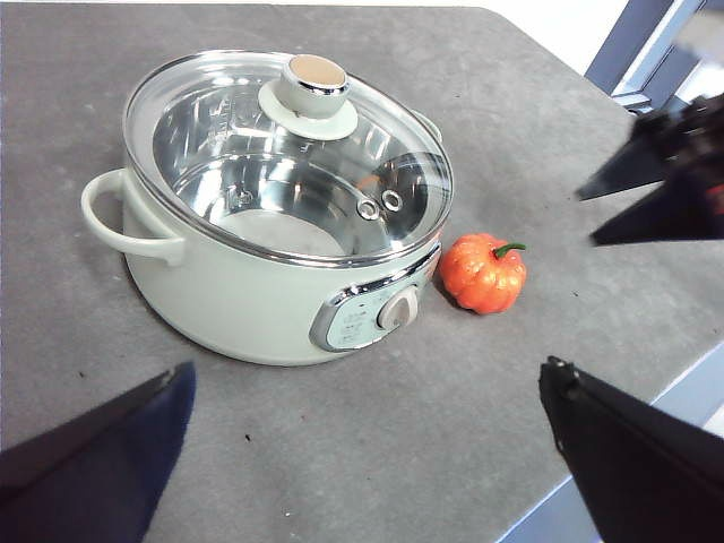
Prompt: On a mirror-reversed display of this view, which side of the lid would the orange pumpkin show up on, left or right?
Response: left

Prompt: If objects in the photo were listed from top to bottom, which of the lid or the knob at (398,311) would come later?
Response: the knob

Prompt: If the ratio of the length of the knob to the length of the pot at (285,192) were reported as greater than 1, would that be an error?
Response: yes

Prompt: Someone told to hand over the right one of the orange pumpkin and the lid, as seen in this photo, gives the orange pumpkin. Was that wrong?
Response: no

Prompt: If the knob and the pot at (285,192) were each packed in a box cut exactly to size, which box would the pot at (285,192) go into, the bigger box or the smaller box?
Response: the bigger box

